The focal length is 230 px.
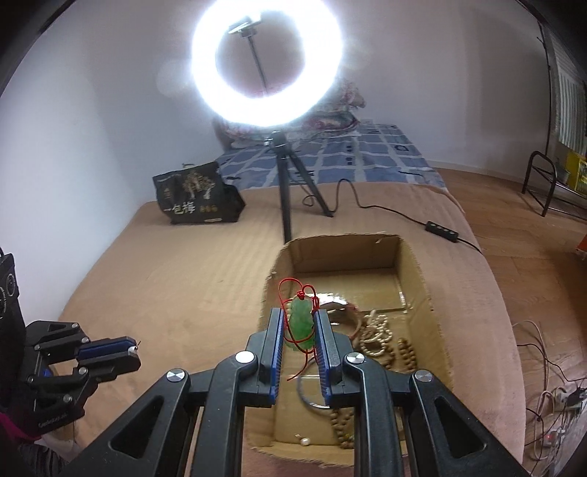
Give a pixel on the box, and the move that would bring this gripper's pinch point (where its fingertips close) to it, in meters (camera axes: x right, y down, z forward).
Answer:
[341, 253], offset (0.065, -0.038, 0.186)

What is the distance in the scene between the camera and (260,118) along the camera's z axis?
322mm

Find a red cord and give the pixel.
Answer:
(301, 295)

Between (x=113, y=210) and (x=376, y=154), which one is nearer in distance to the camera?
(x=113, y=210)

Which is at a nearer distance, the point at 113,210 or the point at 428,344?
the point at 428,344

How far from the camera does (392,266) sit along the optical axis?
1.027ft

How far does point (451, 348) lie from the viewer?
21.3cm

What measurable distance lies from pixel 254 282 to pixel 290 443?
0.243 m

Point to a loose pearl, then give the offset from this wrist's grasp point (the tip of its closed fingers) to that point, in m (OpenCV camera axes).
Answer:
(303,441), offset (0.007, 0.145, 0.035)

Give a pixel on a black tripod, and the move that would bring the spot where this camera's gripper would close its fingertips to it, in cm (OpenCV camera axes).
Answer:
[283,184], offset (-2.3, -16.2, 25.9)

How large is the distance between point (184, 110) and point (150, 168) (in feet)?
1.161

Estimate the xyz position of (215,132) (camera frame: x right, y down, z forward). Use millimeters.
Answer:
(-441, -677, 1064)

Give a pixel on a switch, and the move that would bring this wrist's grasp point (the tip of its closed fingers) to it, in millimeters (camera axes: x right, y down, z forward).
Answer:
(441, 229), offset (274, -84, 232)

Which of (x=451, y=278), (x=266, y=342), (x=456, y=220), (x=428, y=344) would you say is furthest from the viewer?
(x=456, y=220)

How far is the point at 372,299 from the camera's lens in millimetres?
284

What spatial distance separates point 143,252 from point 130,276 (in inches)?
3.26

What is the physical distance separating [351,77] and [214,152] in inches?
39.69

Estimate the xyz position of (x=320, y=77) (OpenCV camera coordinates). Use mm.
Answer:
(36, -248, 242)

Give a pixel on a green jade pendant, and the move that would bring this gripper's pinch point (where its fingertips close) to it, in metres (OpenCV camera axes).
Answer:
(302, 325), offset (0.003, 0.003, -0.006)

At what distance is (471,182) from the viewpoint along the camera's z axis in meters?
1.167

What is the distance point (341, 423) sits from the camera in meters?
0.171

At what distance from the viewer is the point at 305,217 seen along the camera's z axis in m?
0.473

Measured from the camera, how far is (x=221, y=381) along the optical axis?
0.061 meters
